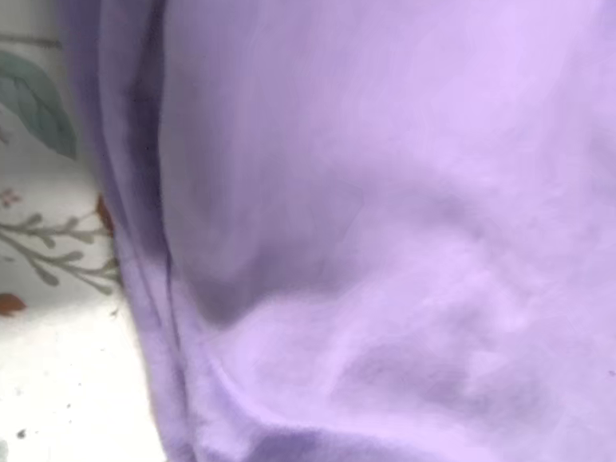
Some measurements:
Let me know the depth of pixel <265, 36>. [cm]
It's 10 centimetres away.
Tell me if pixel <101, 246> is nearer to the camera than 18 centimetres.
yes
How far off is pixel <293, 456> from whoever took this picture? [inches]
Roughly 5 inches.
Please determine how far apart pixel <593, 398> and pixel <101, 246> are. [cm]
It comes to 15 centimetres.
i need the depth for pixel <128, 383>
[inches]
5 inches, roughly.
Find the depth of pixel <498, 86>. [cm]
Around 13 centimetres.
